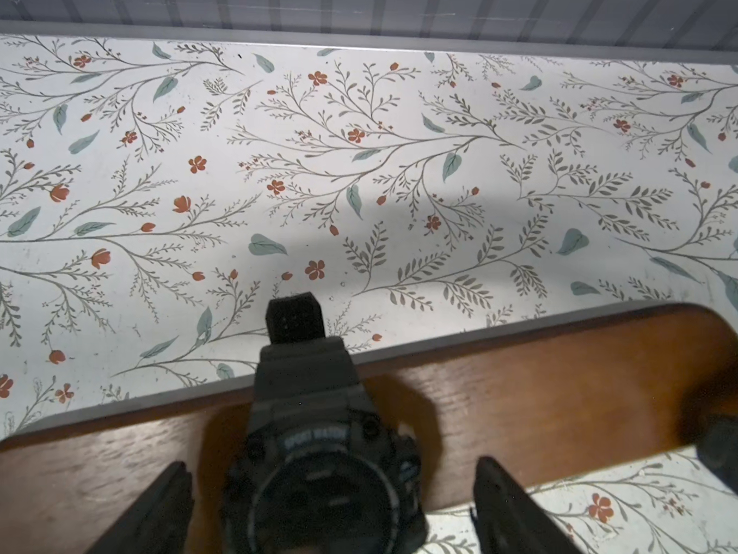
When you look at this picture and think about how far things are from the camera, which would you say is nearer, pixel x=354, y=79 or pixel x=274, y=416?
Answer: pixel x=274, y=416
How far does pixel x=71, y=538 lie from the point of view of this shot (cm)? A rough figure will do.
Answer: 9
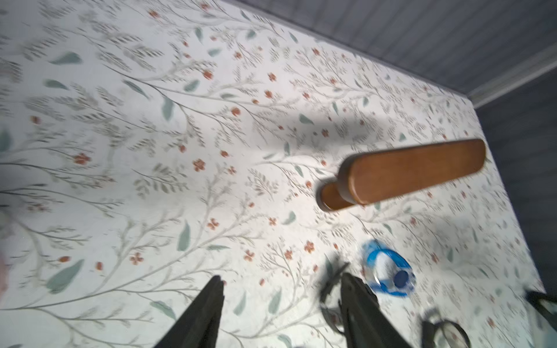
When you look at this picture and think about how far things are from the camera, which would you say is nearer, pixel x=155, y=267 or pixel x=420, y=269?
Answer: pixel x=155, y=267
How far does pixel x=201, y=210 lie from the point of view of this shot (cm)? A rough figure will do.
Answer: 26
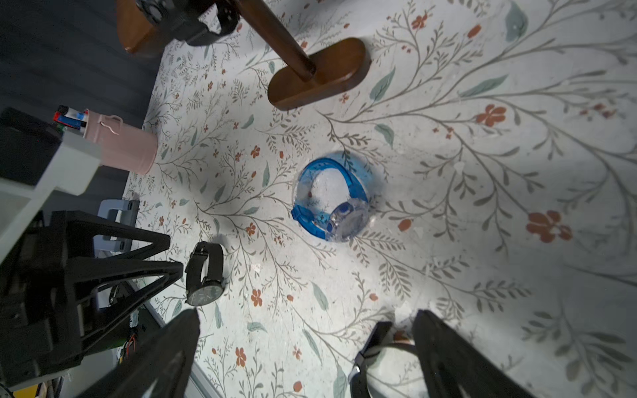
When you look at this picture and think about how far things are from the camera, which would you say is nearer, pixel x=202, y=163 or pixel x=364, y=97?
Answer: pixel x=364, y=97
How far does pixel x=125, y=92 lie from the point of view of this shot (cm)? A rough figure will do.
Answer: 58
